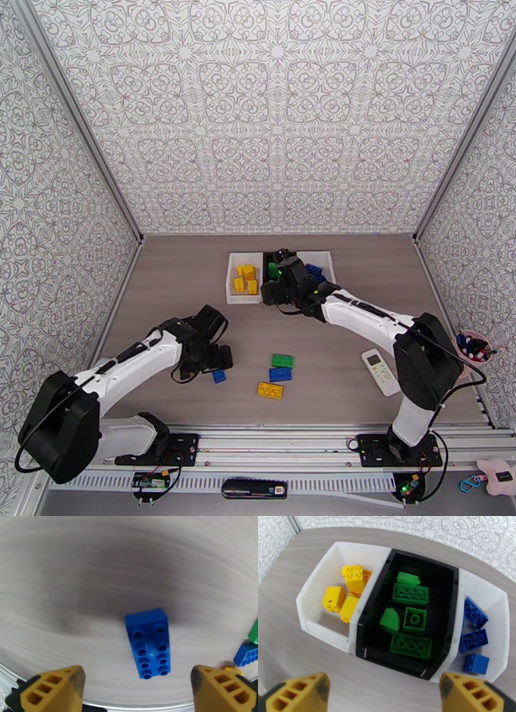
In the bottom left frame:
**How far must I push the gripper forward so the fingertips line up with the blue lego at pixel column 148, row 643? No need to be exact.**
~2 centimetres.

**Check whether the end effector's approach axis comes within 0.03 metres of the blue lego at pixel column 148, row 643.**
Yes.

